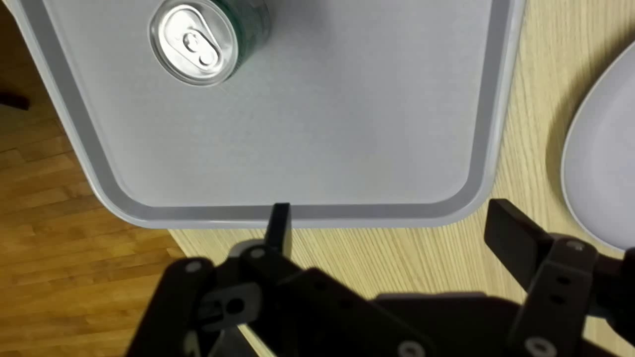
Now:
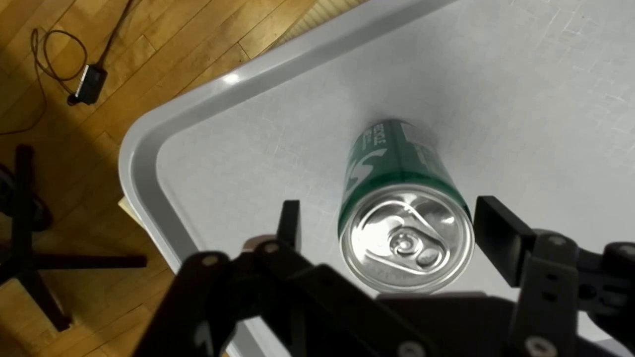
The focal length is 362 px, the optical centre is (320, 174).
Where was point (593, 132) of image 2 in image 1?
[380, 47]
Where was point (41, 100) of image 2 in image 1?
out of view
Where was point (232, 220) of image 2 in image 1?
[99, 30]
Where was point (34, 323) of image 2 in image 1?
out of view
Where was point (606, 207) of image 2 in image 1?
[376, 107]
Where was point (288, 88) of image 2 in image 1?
out of view
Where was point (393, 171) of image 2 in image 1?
out of view
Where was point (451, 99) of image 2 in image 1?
out of view
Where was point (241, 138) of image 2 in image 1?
out of view
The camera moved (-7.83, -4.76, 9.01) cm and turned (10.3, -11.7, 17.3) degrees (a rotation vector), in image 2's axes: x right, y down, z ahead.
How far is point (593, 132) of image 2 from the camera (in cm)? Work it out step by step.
In image 1: (380, 47)
Lens distortion: small
Without the rotation = (380, 47) rotated by (-10.3, 11.7, -17.3) degrees = (422, 89)
Disparity in x = 422 − 593 = -171 px
Pixels from centre = 422 − 320 = 102 px
Depth = (focal length × move right − pixels from centre × move ahead) / disparity = (362 × (-7.83) − 102 × 9.01) / (-171) = (-2834.46 − 919.02) / (-171) = -3753.48 / (-171) = 22.0 cm
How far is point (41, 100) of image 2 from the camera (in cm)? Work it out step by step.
In image 1: out of view, so can't triangulate
Depth ≈ 109.0 cm
